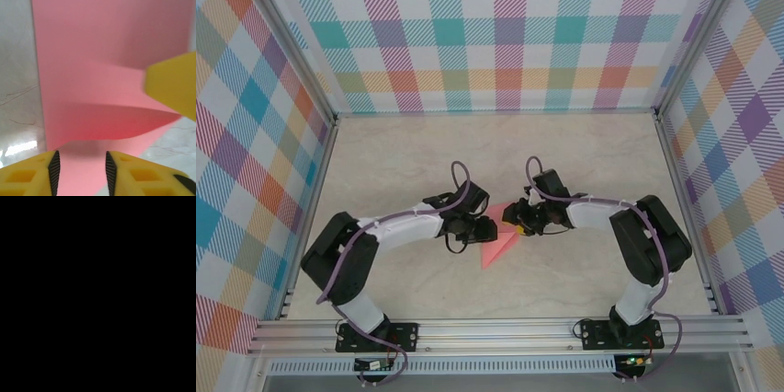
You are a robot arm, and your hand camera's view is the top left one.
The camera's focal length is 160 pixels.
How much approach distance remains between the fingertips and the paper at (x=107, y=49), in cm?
6.4

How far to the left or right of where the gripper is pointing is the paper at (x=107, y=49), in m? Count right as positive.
0.021

